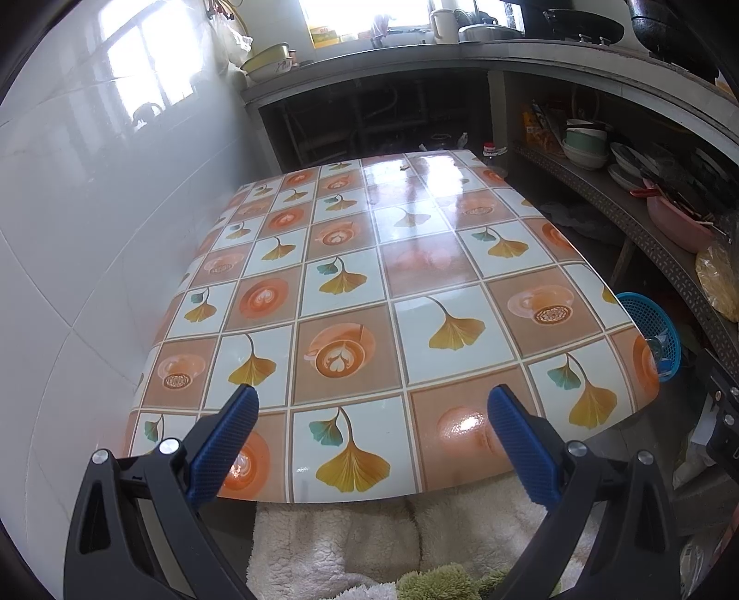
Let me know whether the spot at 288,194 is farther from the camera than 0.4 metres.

yes

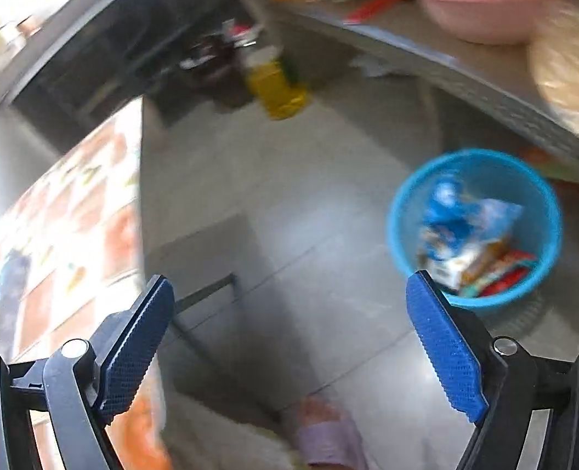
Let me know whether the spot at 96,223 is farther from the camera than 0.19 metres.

yes

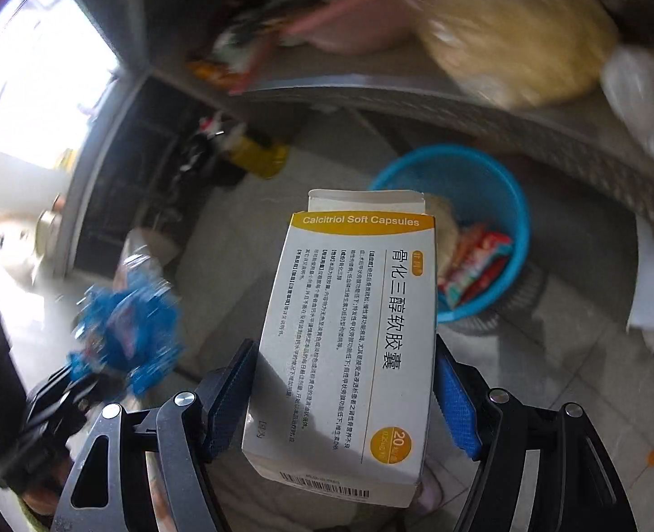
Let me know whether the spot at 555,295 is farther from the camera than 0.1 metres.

yes

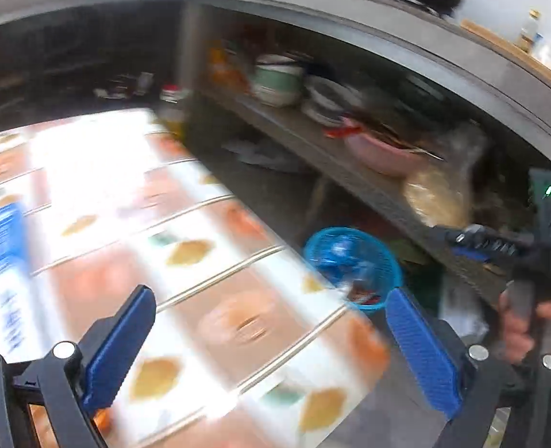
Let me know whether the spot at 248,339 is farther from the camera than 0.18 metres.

yes

